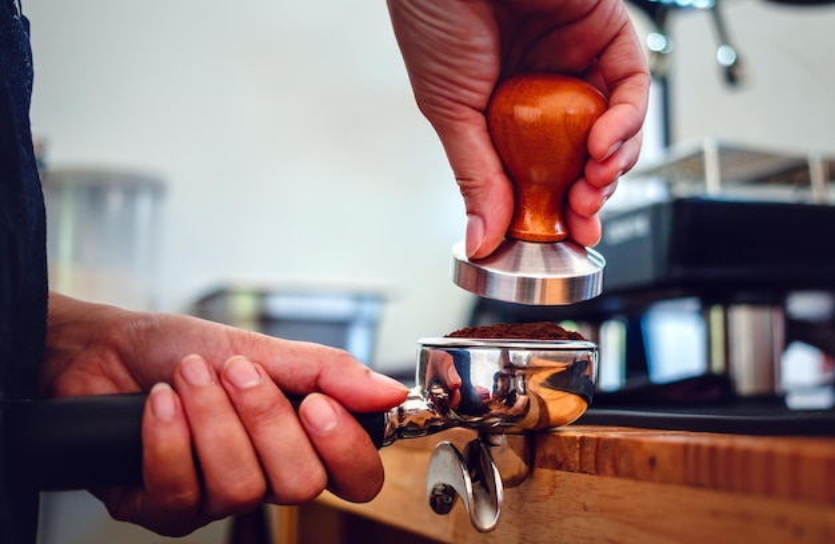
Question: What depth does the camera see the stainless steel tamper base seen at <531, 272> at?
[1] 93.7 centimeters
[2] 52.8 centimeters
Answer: 2

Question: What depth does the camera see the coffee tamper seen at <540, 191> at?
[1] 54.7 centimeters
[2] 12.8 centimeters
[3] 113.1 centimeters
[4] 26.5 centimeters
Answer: 1

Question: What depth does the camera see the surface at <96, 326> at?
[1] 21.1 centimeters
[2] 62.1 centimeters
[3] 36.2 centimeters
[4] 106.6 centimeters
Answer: 2

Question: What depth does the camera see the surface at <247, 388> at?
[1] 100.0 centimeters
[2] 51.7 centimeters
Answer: 2

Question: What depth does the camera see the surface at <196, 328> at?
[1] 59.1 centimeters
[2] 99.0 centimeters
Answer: 1

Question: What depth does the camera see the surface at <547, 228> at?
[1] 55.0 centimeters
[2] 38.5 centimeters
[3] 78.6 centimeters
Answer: 1

